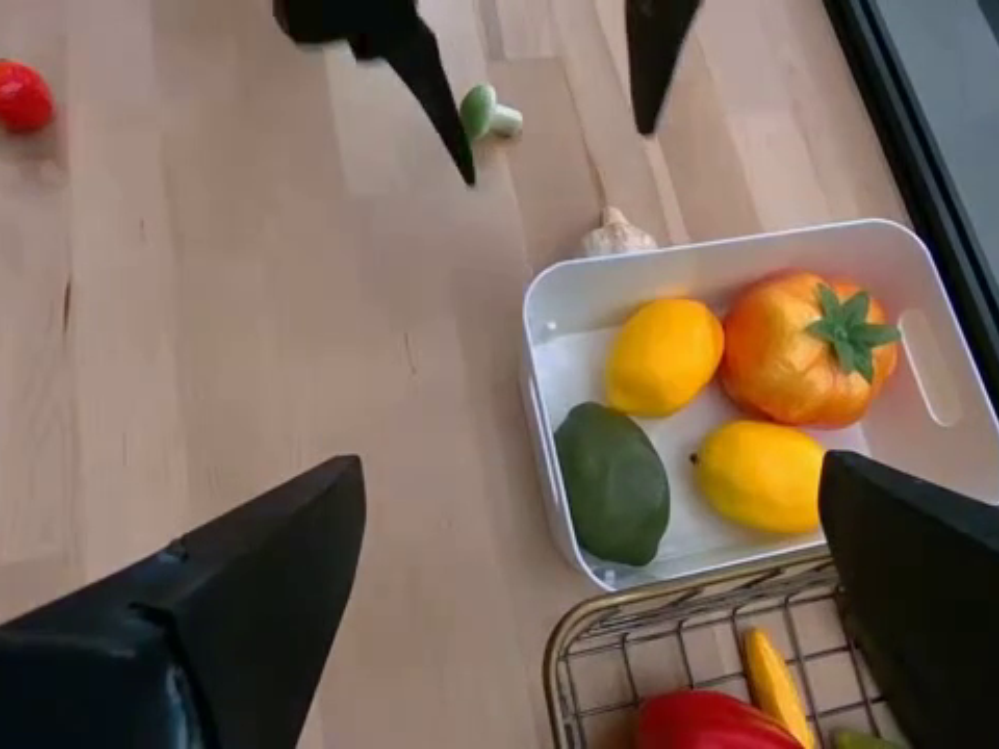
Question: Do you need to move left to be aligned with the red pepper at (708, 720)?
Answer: No.

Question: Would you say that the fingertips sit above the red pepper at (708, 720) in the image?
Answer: Yes.

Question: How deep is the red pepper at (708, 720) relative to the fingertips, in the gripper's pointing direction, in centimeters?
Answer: 10.5

